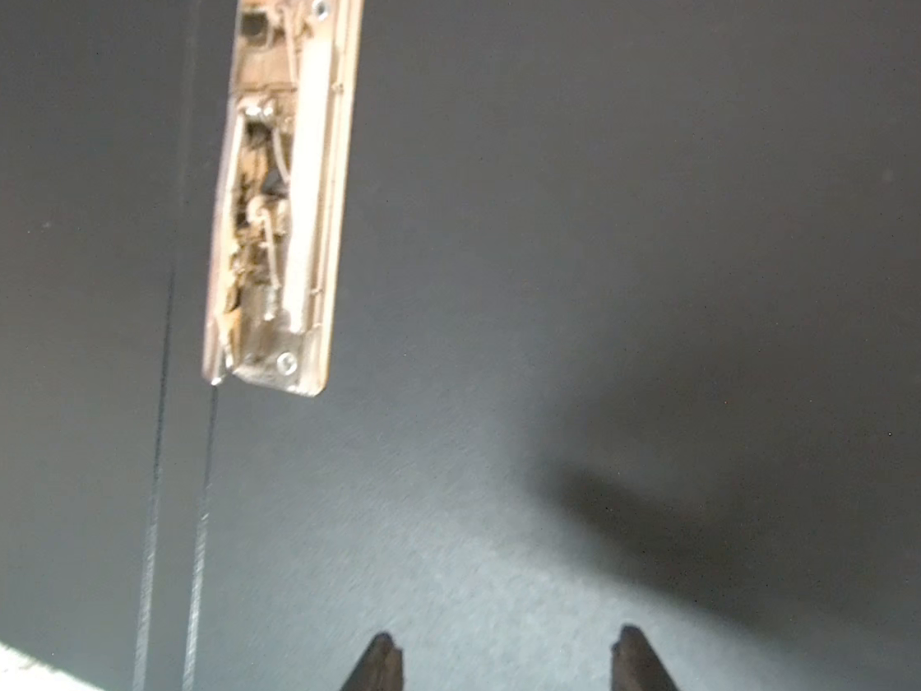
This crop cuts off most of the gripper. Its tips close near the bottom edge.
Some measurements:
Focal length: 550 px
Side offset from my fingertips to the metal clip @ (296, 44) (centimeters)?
4.9 centimetres to the left

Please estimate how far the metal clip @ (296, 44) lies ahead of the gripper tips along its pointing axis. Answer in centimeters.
9.9 centimetres

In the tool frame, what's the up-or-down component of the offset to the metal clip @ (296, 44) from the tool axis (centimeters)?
8.9 centimetres up

